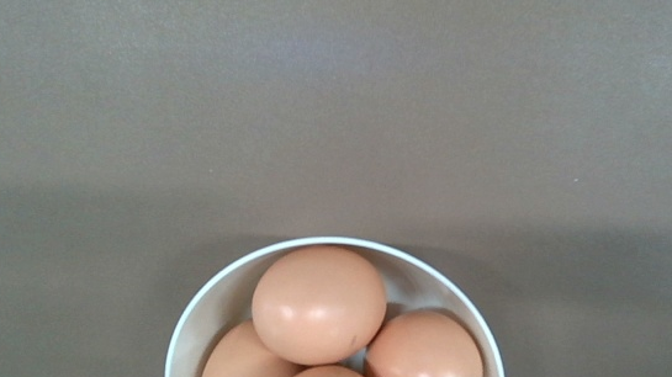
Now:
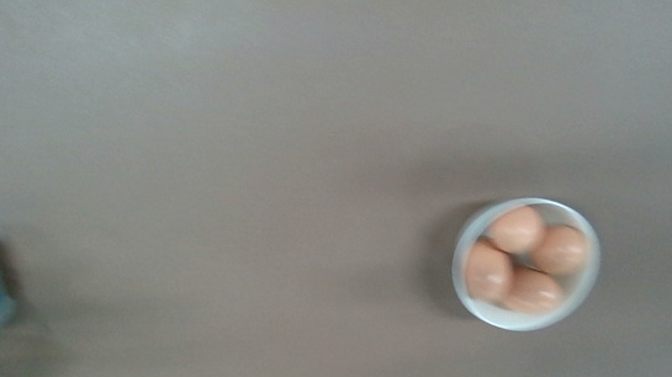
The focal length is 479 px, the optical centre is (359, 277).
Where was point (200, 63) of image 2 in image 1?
out of view
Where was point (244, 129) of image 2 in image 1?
out of view
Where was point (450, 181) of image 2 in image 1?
[215, 181]
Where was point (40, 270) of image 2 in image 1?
out of view
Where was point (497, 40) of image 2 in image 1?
out of view
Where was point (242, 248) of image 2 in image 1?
out of view
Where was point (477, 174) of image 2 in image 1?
[275, 174]
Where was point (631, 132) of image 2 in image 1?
[628, 129]
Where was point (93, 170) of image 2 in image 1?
out of view
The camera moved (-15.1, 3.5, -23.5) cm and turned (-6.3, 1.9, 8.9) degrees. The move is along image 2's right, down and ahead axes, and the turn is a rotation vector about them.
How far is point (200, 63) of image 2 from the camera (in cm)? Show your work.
Same point in image 1: out of view, so can't triangulate
Depth by eye ~ 37.5 cm
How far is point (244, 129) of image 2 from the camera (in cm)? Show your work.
Same point in image 1: out of view, so can't triangulate
Depth by eye ~ 39.6 cm
